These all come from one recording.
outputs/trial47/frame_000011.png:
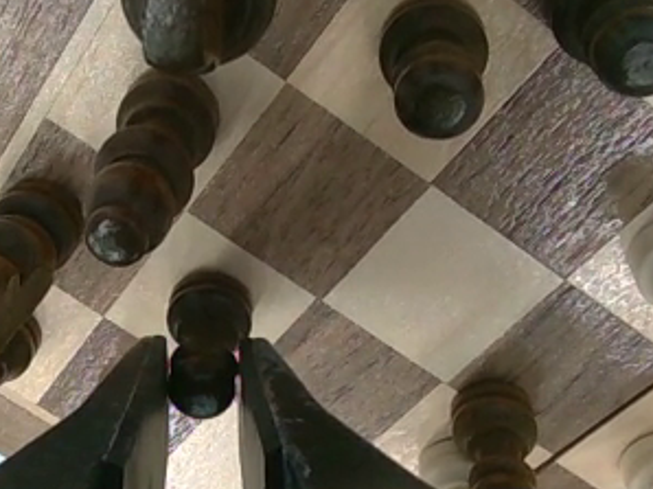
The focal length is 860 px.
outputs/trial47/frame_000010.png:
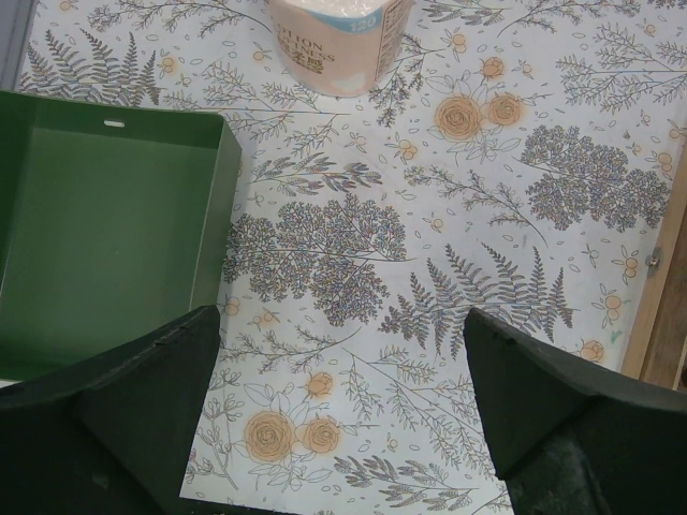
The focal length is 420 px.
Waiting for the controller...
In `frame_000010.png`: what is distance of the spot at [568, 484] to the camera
Depth: 0.078 metres.

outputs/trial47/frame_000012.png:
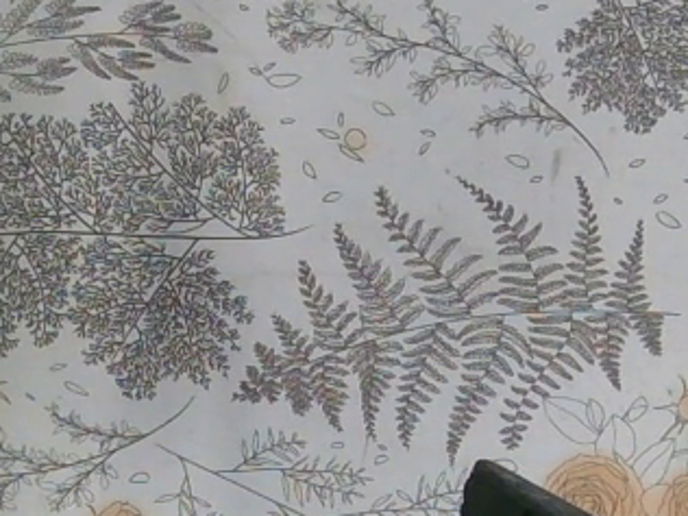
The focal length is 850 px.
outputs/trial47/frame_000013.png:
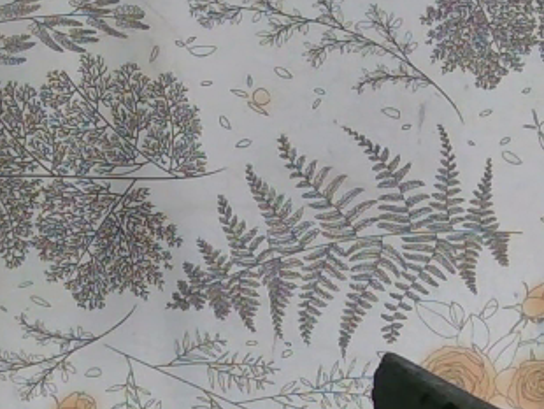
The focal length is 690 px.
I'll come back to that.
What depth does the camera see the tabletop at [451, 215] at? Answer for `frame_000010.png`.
Estimated at 0.344 metres.

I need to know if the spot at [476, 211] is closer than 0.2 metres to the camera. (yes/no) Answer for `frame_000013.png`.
No

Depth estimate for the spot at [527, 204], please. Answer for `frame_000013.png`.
Depth: 0.330 metres.

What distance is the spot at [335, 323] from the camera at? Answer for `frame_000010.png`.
It's about 0.334 metres away.

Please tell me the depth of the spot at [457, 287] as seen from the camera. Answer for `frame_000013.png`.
The camera is 0.323 metres from the spot at [457, 287].

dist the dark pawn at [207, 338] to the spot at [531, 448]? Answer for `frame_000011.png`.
It's about 0.064 metres.

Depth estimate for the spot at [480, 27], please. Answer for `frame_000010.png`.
The camera is 0.362 metres from the spot at [480, 27].

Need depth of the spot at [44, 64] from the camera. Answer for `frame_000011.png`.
Close to 0.140 metres.

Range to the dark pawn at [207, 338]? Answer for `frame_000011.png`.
The dark pawn at [207, 338] sits about 0.148 metres away.

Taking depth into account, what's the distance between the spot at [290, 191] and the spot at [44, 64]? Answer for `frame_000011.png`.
That's roughly 0.047 metres.

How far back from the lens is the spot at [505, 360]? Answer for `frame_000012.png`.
I'd estimate 0.314 metres.

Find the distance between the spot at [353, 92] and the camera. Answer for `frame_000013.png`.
Somewhere near 0.313 metres.

